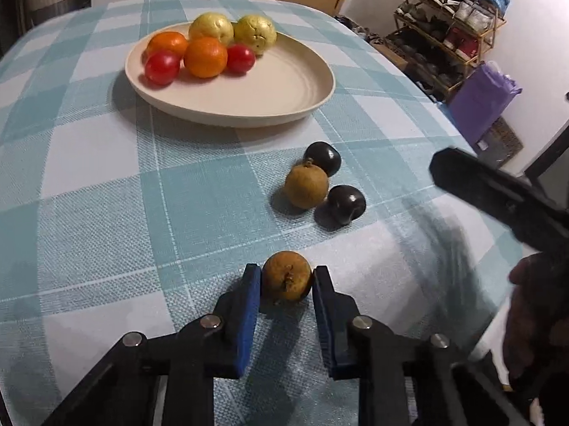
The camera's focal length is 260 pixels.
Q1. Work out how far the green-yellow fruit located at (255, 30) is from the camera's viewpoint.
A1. 10 inches

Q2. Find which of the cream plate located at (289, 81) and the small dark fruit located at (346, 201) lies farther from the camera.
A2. the cream plate

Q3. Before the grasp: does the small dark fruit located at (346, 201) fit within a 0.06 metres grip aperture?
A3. yes

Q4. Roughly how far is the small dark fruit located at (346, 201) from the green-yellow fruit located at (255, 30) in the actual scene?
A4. 9 inches

